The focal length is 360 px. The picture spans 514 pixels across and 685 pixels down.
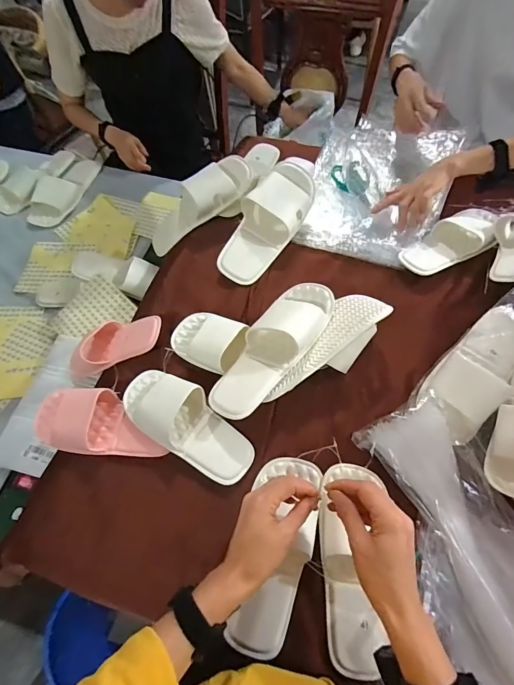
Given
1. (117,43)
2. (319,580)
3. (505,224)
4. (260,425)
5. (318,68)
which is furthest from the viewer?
(318,68)

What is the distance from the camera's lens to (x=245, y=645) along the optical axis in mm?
440

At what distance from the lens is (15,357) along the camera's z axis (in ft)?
2.60

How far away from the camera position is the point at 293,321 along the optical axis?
0.59 meters

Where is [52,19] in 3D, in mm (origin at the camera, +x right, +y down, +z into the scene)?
(-501, -791, 892)

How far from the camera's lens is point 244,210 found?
740 mm

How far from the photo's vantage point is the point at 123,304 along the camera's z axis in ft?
2.62

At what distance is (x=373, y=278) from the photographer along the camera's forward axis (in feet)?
2.34

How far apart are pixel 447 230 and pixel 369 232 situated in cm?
14.8

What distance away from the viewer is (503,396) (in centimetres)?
54.1

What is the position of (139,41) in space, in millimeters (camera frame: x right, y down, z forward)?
(-299, -769, 930)

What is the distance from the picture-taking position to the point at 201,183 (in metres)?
0.76

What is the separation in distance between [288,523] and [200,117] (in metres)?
1.45

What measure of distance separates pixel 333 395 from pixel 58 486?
45.7 centimetres

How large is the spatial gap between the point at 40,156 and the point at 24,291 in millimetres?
1017

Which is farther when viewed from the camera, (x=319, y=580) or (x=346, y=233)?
(x=346, y=233)

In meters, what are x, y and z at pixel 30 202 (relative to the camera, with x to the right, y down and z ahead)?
(-0.614, -0.380, 0.988)

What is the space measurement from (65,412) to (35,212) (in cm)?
67.4

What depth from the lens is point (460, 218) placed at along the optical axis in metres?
0.72

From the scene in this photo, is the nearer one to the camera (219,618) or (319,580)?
(219,618)

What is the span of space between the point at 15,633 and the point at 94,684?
106.1cm

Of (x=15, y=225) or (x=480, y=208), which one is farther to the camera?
(x=15, y=225)

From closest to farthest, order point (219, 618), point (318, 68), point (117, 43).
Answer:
point (219, 618)
point (117, 43)
point (318, 68)
